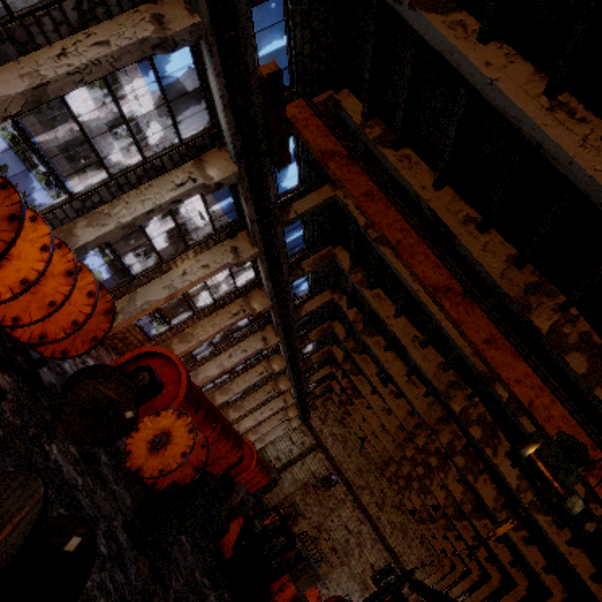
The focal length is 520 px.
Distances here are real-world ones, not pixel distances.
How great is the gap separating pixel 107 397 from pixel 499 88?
972 centimetres

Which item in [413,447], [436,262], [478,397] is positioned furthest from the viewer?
[413,447]

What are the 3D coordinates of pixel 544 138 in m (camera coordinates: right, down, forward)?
(4.29, -2.83, 9.01)

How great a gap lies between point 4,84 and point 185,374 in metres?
8.90

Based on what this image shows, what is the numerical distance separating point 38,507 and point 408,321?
1893cm

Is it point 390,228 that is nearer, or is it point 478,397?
point 390,228

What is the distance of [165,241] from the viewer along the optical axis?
49.8m

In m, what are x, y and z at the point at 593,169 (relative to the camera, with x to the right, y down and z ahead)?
(4.91, -2.19, 8.55)

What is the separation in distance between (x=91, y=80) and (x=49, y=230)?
3.38 metres

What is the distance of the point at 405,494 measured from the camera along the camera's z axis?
144 ft

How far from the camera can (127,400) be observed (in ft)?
36.3

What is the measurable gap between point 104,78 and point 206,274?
782 cm

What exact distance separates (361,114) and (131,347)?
12.7 m

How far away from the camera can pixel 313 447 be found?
46.4 metres

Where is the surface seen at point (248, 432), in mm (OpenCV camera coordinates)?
(-4250, 11001, 42674)

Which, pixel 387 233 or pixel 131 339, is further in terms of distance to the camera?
pixel 131 339

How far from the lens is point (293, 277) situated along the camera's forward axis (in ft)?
76.0

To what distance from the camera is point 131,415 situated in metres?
11.2

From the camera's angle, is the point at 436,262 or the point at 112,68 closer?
the point at 112,68

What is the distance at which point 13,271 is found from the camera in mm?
8713

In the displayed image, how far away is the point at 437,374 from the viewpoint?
2096cm

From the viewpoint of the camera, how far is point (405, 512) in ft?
143

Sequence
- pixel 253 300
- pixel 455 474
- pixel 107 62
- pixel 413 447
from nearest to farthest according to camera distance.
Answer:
pixel 107 62, pixel 253 300, pixel 455 474, pixel 413 447
